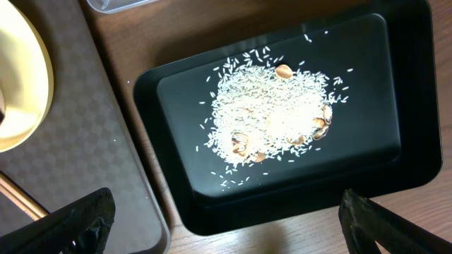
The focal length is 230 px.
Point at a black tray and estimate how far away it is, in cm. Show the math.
Pixel: (402, 84)
Edge pixels: (154, 150), (435, 84)
Span in the image = sqrt((435 - 154)^2 + (150 - 84)^2) = 289 px
Physical span: about 27.0 cm
Distance = focal length * physical span / span in the image = 230 * 27.0 / 289 = 21.5 cm
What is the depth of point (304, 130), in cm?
25.5
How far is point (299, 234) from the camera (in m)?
0.292
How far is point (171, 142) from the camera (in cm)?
26.1
